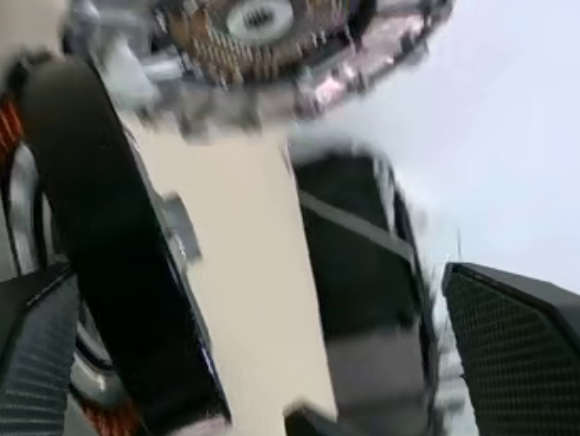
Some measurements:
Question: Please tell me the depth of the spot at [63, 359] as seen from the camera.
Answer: I'd say 89 millimeters.

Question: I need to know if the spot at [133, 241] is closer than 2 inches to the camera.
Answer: no

